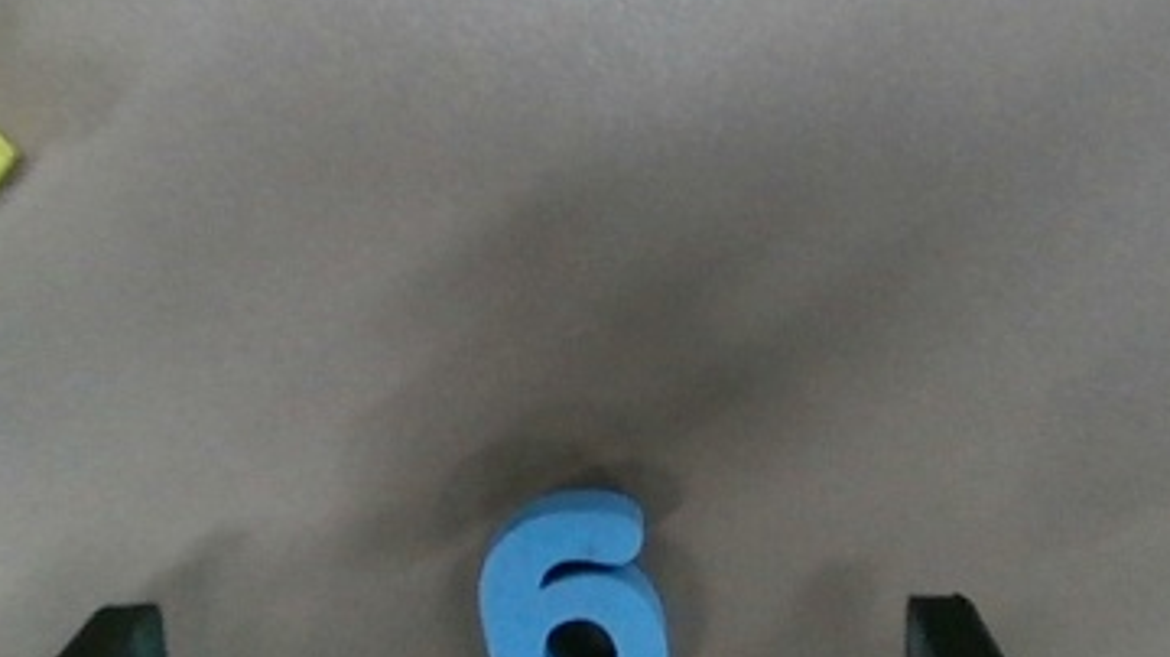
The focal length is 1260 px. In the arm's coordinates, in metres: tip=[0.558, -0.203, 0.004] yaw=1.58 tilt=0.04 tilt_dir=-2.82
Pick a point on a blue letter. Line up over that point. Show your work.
Blue letter: pixel (573, 619)
Where the gripper would land: (539, 612)
Gap right in the image ≈ 0.004 m
Gap up in the image ≈ -0.002 m
Image right, in the arm's axes = (cos(yaw), sin(yaw)) = (cos(1.58), sin(1.58)) = (-0.009, 1.000)
Image up, in the arm's axes = (-sin(yaw), cos(yaw)) = (-1.000, -0.009)
Move = gap right * image right + gap up * image up = 0.004 * (-0.009, 1.000) + (-0.002) * (-1.000, -0.009) = (0.002, 0.004) m
Goal = tip + move = (0.558, -0.203) + (0.002, 0.004) = (0.560, -0.199) m
Distance to move = sqrt(0.002^2 + 0.004^2) = 0.004 m
Lined up before moving (within 0.02 m)? 0.004 < 0.02, so yes
